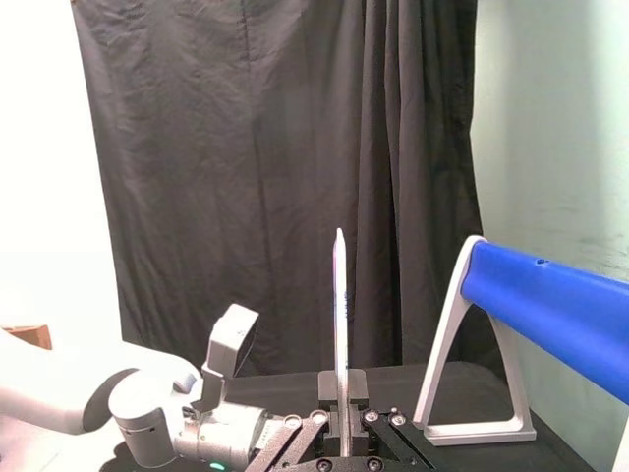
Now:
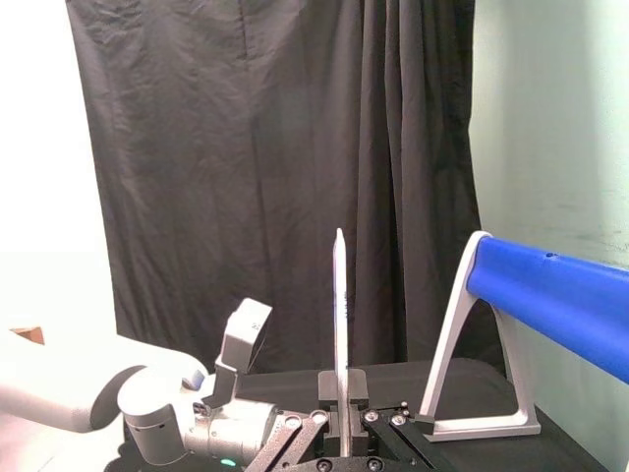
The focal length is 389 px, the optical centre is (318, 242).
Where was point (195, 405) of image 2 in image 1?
[184, 409]
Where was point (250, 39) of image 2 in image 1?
[252, 41]
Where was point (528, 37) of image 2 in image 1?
[530, 39]
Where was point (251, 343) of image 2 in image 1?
[235, 350]
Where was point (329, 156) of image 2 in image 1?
[330, 158]
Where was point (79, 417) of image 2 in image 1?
[71, 419]
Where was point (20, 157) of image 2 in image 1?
[26, 157]
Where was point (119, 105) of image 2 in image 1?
[122, 106]
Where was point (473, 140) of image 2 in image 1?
[474, 142]
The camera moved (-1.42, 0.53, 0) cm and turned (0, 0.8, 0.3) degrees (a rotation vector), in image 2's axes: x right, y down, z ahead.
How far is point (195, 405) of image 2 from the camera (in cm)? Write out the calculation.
Match in image 1: (184, 409)
Lens distortion: small
With the camera's turn undone = (184, 409) rotated by (0, -0.8, -0.3) degrees = (179, 411)
Parallax in x = 179 - 195 = -16 px
Pixels from centre = 179 - 318 = -139 px
Depth = (focal length * move right - pixels from centre * move ahead) / parallax = (389 * (-1.42) - (-139) * 0) / (-16) = (-552.38 - 0) / (-16) = -552.38 / (-16) = 34.5 cm
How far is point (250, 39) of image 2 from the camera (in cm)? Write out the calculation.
Match in image 1: (252, 41)
Lens distortion: small
With the camera's turn undone = (252, 41) rotated by (0, -0.8, -0.3) degrees = (245, 41)
Parallax in x = 245 - 250 = -5 px, too small to triangulate
Depth ~ 121.9 cm
